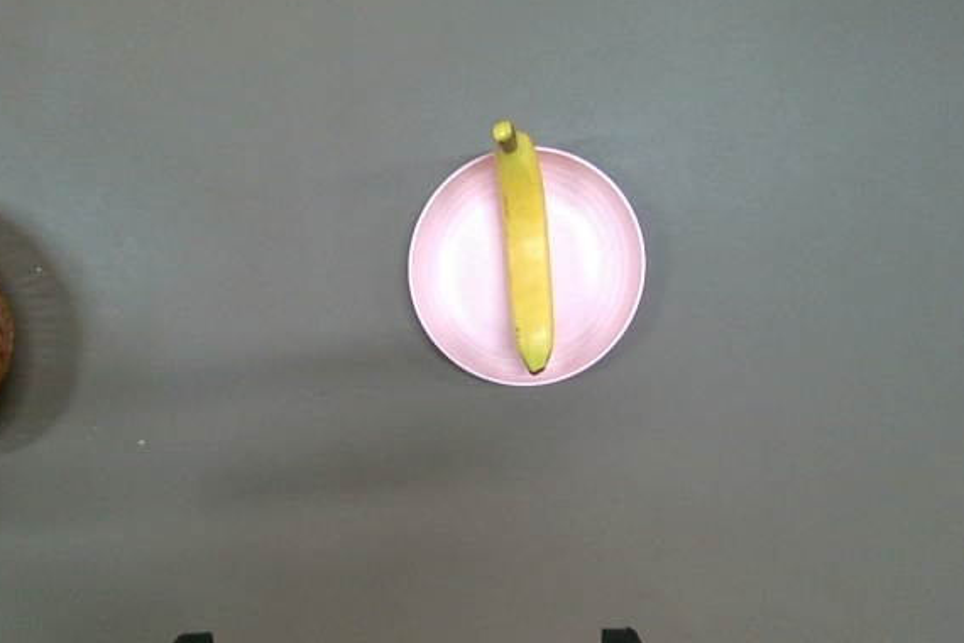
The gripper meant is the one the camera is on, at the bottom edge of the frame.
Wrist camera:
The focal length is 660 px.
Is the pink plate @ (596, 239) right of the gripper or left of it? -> The pink plate @ (596, 239) is positioned to the gripper's right.
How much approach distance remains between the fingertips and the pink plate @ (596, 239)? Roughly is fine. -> The approach depth from the fingertips to the pink plate @ (596, 239) is about 40 centimeters.
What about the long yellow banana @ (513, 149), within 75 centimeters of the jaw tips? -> yes
